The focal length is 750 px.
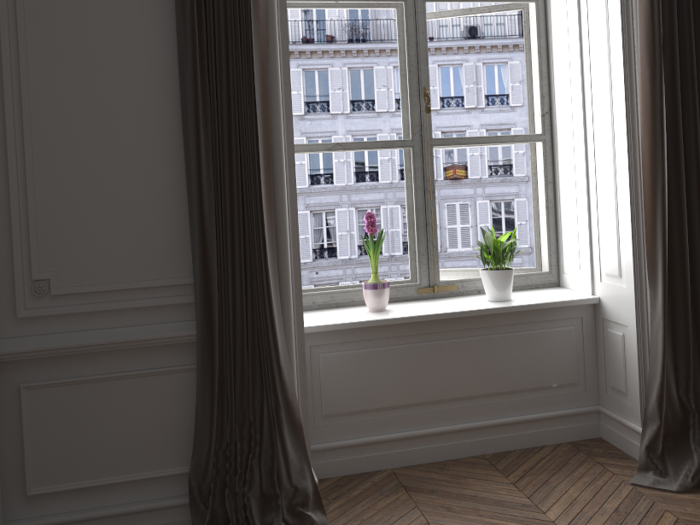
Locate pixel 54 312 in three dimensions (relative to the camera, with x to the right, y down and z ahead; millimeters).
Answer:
(-1084, 177, 2844)

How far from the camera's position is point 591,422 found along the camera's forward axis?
3.74 metres

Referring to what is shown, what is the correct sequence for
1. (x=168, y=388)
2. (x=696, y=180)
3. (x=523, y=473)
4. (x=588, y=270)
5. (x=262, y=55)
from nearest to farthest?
(x=262, y=55) < (x=168, y=388) < (x=696, y=180) < (x=523, y=473) < (x=588, y=270)

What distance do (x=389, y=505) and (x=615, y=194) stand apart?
168 cm

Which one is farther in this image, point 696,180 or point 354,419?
point 354,419

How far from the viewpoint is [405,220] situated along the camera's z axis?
6753mm

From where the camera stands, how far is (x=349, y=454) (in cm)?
350

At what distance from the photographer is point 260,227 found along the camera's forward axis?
2897 mm

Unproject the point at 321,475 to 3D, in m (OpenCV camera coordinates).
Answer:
(-0.12, 0.94, 3.48)

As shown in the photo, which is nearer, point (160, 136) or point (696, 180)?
point (160, 136)

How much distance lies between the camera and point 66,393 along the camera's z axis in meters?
2.89

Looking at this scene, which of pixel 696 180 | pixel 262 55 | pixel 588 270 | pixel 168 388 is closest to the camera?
pixel 262 55

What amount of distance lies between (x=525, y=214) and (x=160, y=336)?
457 centimetres

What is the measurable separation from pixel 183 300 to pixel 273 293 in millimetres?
349

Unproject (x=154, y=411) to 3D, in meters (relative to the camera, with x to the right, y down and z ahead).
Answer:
(-0.74, 0.56, 2.96)

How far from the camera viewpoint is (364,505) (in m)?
3.19

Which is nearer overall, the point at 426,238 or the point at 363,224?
the point at 426,238

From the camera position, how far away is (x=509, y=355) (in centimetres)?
363

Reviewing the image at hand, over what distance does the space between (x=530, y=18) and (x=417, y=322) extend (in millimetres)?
1775

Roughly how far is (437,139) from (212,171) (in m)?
1.36

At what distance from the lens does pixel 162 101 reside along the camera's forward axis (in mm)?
2852

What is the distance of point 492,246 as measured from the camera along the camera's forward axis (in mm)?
3630

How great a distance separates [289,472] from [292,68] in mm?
4293
